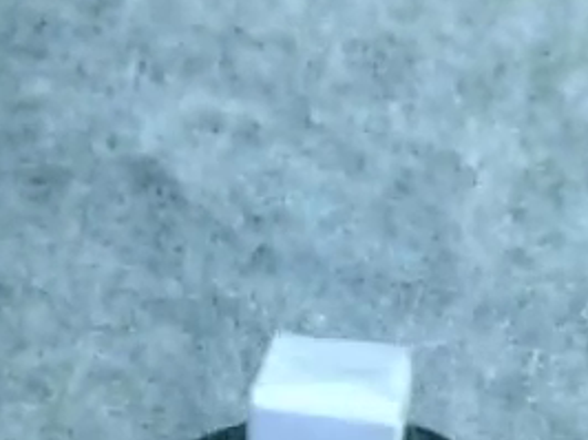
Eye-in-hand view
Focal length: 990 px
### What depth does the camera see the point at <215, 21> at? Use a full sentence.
The range from the camera to the point at <215, 21> is 6.1 inches.

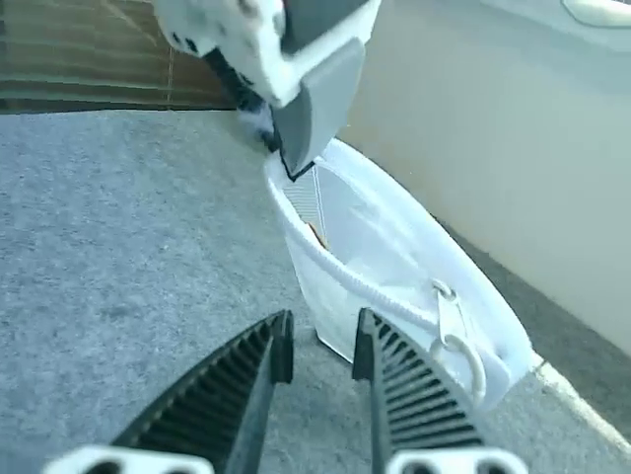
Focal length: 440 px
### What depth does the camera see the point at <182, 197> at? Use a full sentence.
The range from the camera to the point at <182, 197> is 18.2 inches.

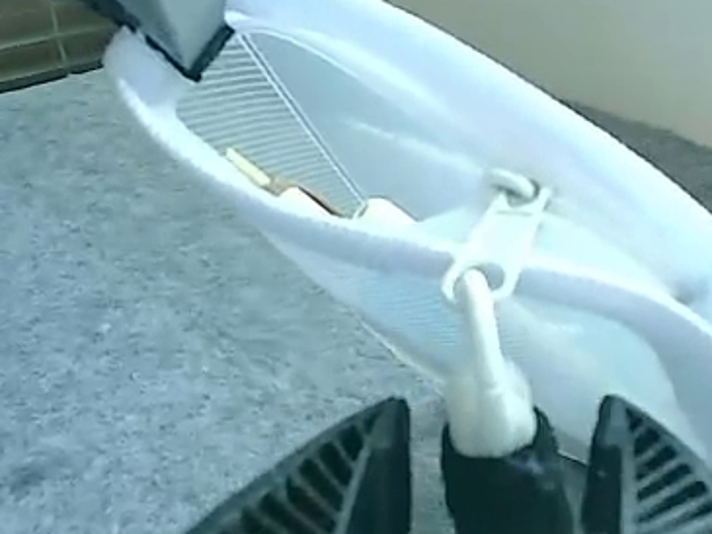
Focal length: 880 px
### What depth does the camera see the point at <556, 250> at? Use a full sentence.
The range from the camera to the point at <556, 250> is 5.1 inches.

